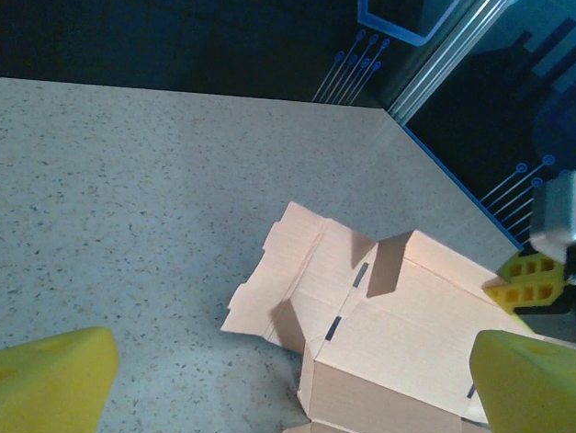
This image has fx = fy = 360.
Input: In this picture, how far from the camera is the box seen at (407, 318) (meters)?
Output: 0.273m
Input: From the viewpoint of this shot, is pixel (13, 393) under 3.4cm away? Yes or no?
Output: No
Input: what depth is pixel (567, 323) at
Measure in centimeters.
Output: 21.8cm
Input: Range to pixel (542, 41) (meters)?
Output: 0.612m
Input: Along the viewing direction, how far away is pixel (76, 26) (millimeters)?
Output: 312mm
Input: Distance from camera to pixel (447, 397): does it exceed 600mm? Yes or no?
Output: No
